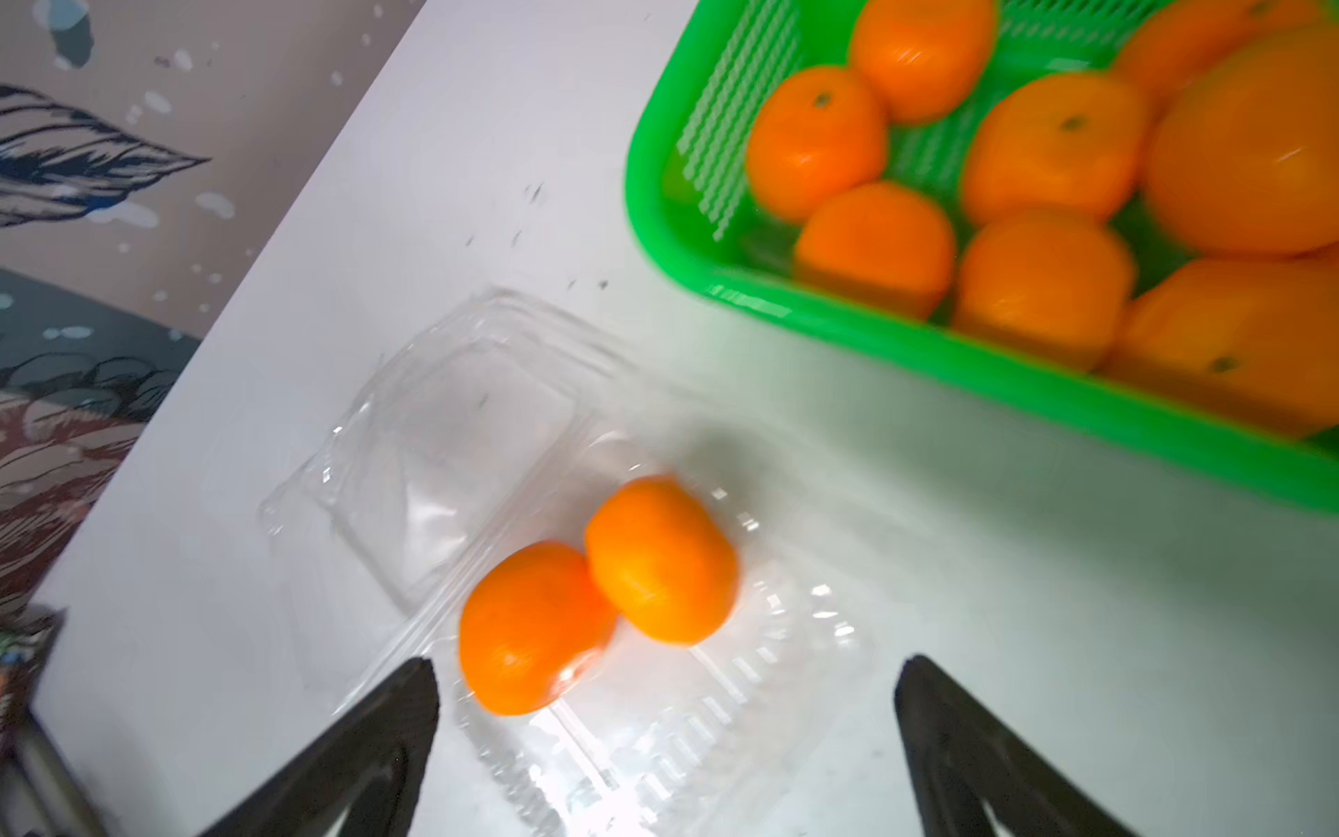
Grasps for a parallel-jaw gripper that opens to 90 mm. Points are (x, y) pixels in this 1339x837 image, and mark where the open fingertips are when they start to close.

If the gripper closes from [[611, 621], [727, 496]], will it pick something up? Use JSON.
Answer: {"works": true}

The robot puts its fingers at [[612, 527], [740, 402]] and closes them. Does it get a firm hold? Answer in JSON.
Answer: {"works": false, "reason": "finger_hits_object"}

